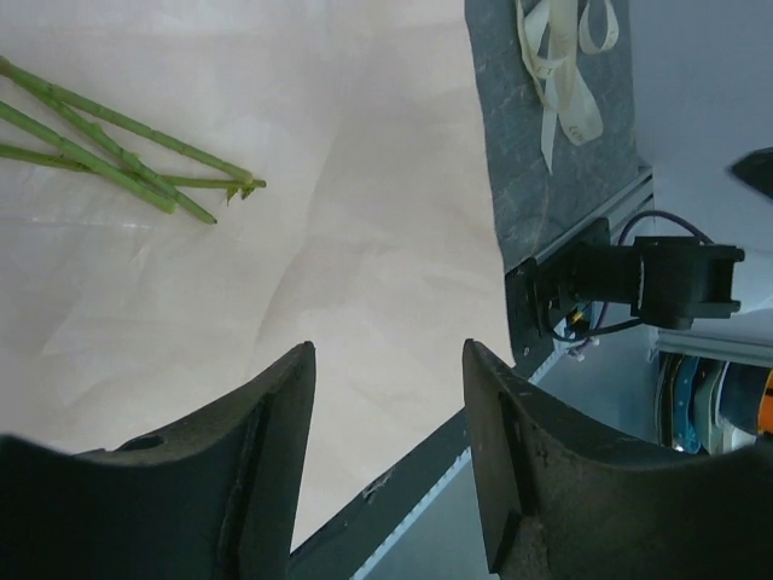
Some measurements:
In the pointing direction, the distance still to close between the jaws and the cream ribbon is 14.8 inches.
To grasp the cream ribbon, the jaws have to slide right.
